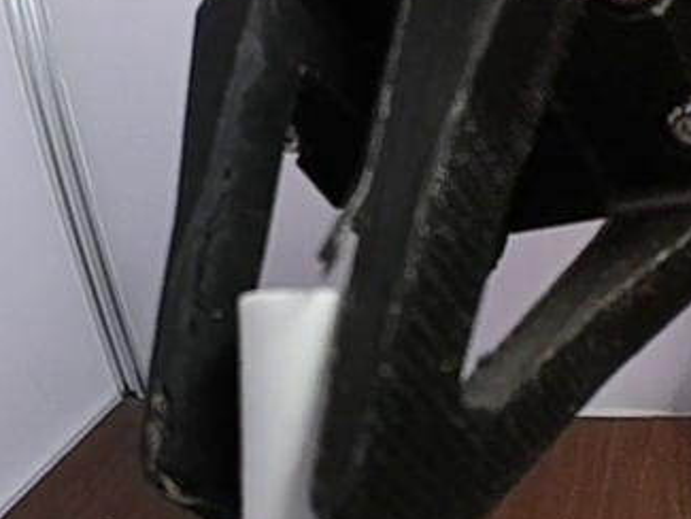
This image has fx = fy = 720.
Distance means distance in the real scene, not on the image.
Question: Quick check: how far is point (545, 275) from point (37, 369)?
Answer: About 0.568 m.

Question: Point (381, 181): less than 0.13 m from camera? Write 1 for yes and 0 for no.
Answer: 1

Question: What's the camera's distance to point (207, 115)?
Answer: About 0.091 m.

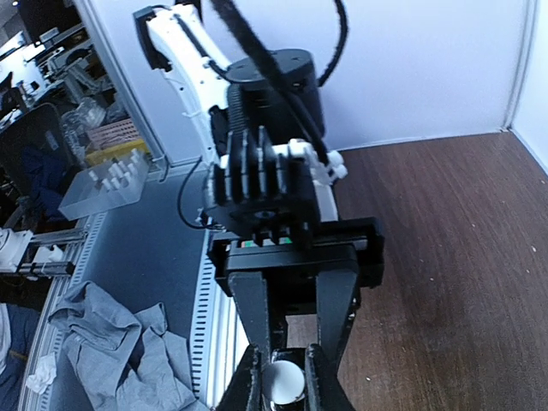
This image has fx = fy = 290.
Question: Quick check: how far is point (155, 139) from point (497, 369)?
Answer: About 0.884 m.

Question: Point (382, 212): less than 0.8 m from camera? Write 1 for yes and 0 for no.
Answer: 1

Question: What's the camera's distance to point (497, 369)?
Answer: About 0.299 m.

